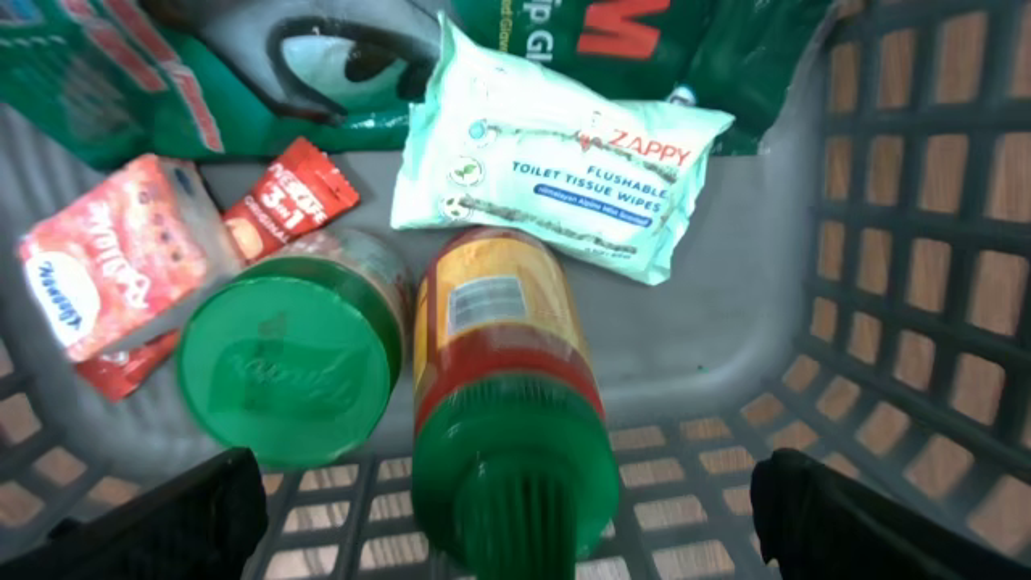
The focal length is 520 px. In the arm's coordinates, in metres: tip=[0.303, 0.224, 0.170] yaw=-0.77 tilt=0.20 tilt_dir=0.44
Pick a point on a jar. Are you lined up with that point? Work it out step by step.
Jar: pixel (295, 339)
Spot straight below the gripper: (512, 476)
Offset right in the picture ≈ -0.061 m
Offset up in the picture ≈ 0.002 m
Picture right, in the arm's axes = (cos(yaw), sin(yaw)) = (cos(-0.77), sin(-0.77)) = (0.718, -0.696)
Picture up, in the arm's axes = (-sin(yaw), cos(yaw)) = (0.696, 0.718)
Move = offset right · picture right + offset up · picture up = -0.061 · (0.718, -0.696) + 0.002 · (0.696, 0.718) = (-0.042, 0.044) m
New position = tip + move = (0.303, 0.224) + (-0.042, 0.044) = (0.261, 0.268) m
Distance to move = √((-0.042)² + 0.044²) = 0.061 m
Lined up (within 0.02 m)? 0.061 ≥ 0.02, so no
